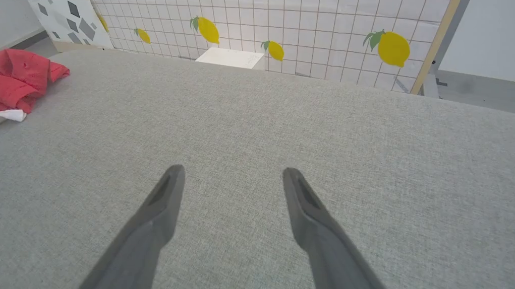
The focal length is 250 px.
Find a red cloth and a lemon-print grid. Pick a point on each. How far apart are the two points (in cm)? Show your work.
Red cloth: at (5, 87), depth ≈ 30.5 cm
Lemon-print grid: at (263, 5), depth ≈ 75.1 cm
Gap in the image plane ≈ 53.2 cm
Depth gap = 75.1 - 30.5 = 44.6 cm
Straight-line distance = sqrt(gap in the image plane^2 + depth gap^2) = sqrt(53.2^2 + 44.6^2) = 69.4 cm
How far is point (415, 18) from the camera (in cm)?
59.8
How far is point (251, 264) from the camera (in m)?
0.160
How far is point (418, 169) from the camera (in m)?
0.199
